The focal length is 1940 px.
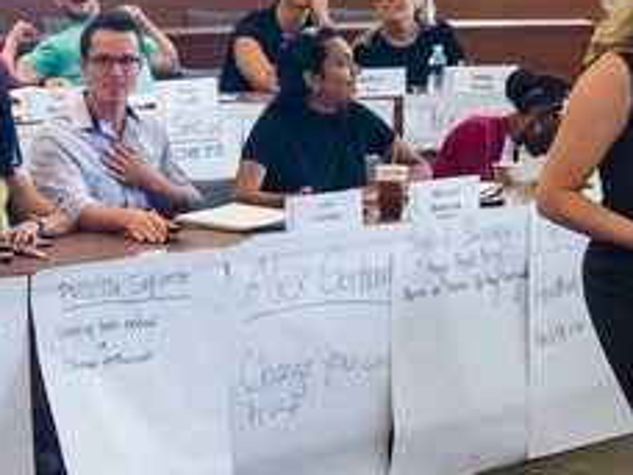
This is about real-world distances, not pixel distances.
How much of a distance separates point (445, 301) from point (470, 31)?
4.25 metres

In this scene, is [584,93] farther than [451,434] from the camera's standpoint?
No

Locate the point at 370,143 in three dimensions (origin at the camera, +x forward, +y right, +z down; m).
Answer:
(5.34, 0.15, -0.26)

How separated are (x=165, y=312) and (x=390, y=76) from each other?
2.75 m

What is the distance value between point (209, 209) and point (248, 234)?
0.50 meters

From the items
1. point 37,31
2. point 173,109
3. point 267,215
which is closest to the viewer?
point 267,215

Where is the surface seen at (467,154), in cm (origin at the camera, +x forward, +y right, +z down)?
(562, 43, -24)

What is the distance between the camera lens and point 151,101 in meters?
6.44

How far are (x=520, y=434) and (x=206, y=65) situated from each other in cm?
348

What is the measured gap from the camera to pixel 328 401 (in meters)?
4.77

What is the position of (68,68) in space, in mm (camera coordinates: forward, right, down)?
(6886, -881, -602)

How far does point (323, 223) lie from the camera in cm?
467

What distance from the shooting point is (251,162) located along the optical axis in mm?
5069

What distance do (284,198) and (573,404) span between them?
3.66ft

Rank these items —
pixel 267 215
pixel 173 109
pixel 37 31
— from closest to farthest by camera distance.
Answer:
1. pixel 267 215
2. pixel 173 109
3. pixel 37 31

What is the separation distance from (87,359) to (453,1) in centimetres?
552

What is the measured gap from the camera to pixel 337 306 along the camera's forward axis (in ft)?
15.5

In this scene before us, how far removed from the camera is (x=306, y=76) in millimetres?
5041

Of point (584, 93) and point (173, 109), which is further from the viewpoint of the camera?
point (173, 109)

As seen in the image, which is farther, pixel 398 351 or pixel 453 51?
pixel 453 51

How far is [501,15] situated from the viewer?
30.6ft

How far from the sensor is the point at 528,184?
5514 mm

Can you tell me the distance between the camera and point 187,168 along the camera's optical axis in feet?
21.3
